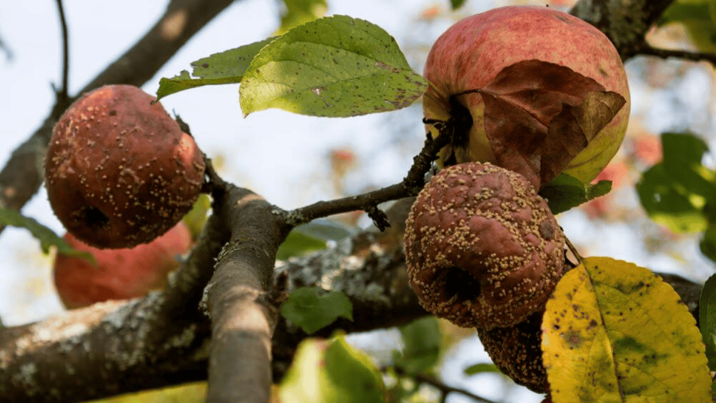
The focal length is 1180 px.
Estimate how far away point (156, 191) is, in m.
0.481
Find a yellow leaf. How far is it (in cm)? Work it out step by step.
Position in the image: (621, 338)
Edge pixels: (548, 303), (709, 379)
Span in the image = √((709 - 548)² + (379 - 303)²) = 178 px
Real span ≈ 6.0 cm
Distance = focal length × real span / span in the image = 1180 × 6.0 / 178 = 39.8 cm
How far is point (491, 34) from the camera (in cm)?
44.9
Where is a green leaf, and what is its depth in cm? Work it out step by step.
Position in the image: (331, 72)
Edge pixels: (245, 76), (421, 76)
Span in the image = 421 - 245 = 176 px
Real span ≈ 6.1 cm
Distance = focal length × real span / span in the image = 1180 × 6.1 / 176 = 40.9 cm
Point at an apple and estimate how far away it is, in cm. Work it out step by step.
Position in the image: (528, 93)
Edge pixels: (426, 66), (628, 119)
Span in the image = √((628 - 426)² + (119 - 66)²) = 209 px
Real span ≈ 7.8 cm
Distance = focal length × real span / span in the image = 1180 × 7.8 / 209 = 44.0 cm
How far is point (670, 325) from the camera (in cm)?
39.9
